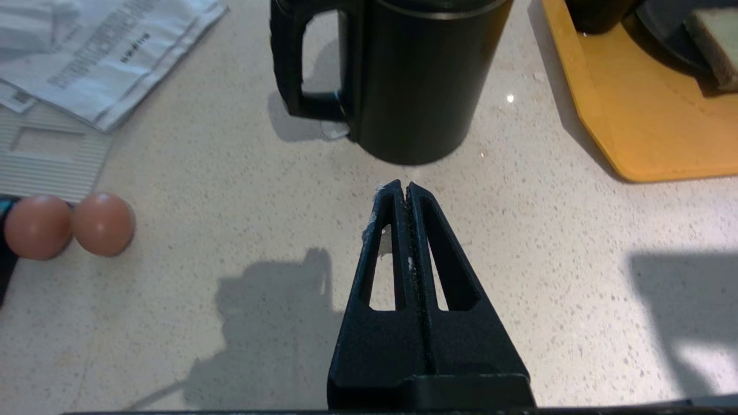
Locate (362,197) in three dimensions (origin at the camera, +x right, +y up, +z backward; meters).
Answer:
(-0.006, 0.013, -0.367)

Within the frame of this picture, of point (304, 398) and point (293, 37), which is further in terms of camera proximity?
point (304, 398)

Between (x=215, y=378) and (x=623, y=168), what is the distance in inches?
16.74

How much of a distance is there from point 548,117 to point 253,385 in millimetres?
391

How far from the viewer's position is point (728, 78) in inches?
15.06

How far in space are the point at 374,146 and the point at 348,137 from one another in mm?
39

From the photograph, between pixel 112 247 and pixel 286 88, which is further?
pixel 112 247

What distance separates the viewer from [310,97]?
326mm

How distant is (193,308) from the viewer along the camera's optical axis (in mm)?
331

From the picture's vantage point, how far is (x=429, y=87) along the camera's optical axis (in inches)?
10.79

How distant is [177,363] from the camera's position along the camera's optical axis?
31.5 cm

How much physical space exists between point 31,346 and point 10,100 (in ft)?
0.900

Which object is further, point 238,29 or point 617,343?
point 238,29

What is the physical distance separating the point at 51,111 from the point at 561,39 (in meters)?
0.562

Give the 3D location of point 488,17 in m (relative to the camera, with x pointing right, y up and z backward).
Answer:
(0.073, 0.120, -0.228)

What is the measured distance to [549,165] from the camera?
37.8 centimetres

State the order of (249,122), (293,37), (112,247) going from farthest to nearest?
1. (249,122)
2. (112,247)
3. (293,37)

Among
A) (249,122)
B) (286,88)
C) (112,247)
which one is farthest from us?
(249,122)

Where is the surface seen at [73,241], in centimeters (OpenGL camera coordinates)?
(-28.5, -2.9, -35.4)

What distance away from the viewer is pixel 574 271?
0.340 metres

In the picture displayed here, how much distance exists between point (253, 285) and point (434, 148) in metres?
0.211

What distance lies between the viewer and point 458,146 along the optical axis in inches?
14.88

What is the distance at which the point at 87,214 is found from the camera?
32.2cm
